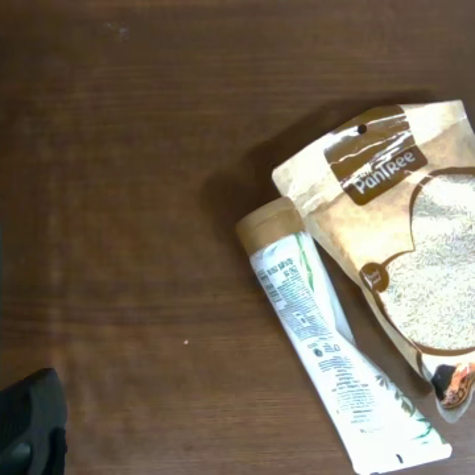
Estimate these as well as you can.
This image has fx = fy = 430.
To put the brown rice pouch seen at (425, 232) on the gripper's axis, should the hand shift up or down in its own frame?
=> down
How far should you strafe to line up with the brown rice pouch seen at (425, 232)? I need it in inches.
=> right 4.5
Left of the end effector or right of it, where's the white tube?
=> right
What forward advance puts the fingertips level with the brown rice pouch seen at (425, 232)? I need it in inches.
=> 9.0
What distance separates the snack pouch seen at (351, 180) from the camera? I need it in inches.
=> 13.3
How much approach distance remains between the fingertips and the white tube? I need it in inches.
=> 5.4
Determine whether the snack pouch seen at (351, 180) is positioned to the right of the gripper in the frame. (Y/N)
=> Y
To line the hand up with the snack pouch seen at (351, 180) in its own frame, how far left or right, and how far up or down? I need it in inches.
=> right 2.3, down 1.4
